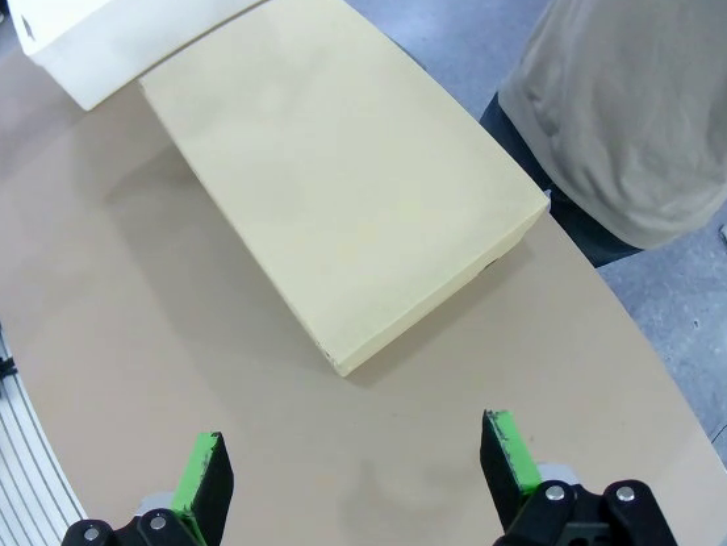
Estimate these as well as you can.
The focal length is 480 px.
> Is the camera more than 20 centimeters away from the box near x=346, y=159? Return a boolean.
true
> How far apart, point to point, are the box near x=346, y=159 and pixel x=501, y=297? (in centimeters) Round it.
21 centimeters
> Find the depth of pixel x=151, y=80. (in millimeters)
409 millimeters
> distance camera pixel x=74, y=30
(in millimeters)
427 millimeters
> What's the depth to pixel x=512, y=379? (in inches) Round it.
17 inches
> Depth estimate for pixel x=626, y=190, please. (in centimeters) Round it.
51 centimeters
